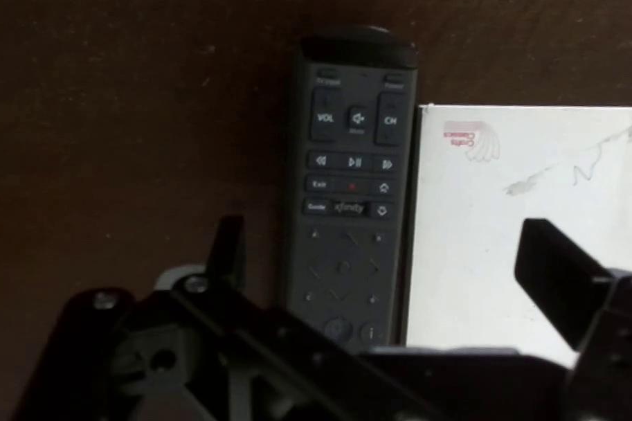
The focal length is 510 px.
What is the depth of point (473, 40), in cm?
22.8
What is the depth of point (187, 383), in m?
0.115
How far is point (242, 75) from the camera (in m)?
0.228
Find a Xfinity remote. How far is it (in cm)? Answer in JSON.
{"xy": [355, 63], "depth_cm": 18.8}
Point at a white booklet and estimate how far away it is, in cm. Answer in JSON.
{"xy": [567, 165], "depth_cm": 23.8}
